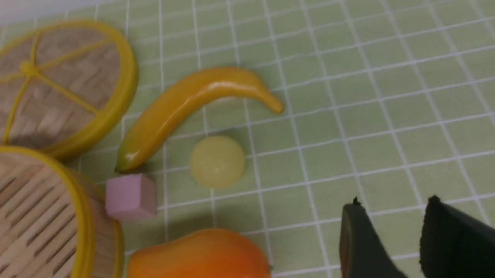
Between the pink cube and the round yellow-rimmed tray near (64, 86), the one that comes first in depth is the pink cube.
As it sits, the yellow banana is 35 mm tall.
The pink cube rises 36 mm from the table.
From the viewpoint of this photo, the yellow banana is 361 mm away.
